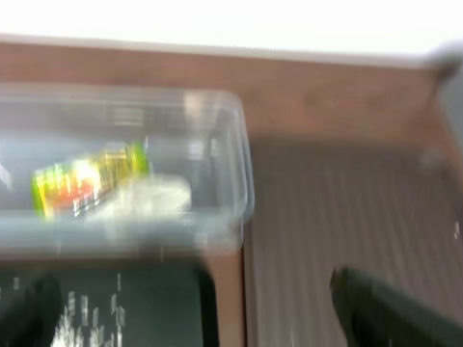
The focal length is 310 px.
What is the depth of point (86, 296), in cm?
32.1
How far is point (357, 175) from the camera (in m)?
0.424
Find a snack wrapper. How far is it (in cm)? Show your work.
Pixel: (72, 184)
Edge pixels: (34, 199), (147, 168)
Apparent size = √((147 - 34)² + (199 - 168)²) = 117 px
True size ≈ 12.8 cm
Depth = focal length × true size / apparent size = 310 × 12.8 / 117 = 33.9 cm
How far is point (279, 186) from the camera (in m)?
0.403
